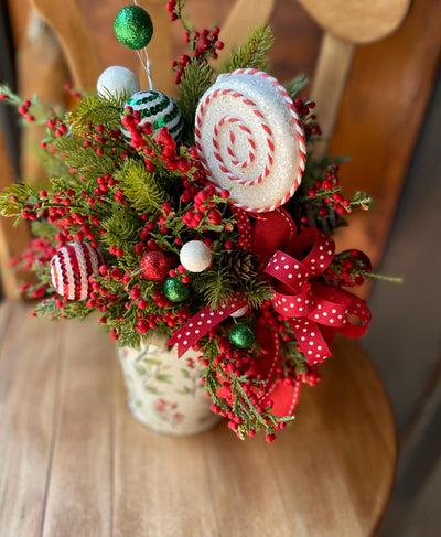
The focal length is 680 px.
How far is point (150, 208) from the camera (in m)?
0.633
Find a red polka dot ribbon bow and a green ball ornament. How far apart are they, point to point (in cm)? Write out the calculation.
Red polka dot ribbon bow: pixel (313, 294), depth ≈ 64.6 cm
Green ball ornament: pixel (156, 113), depth ≈ 62.1 cm
Gap in the image plane ≈ 22.4 cm
Depth gap = 64.6 − 62.1 = 2.5 cm
Straight-line distance = √(gap in the image plane² + depth gap²) = √(22.4² + 2.5²) = 22.5 cm
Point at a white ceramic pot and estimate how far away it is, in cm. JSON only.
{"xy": [167, 389], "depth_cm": 74.7}
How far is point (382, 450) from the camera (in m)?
0.790
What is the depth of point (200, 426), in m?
0.795
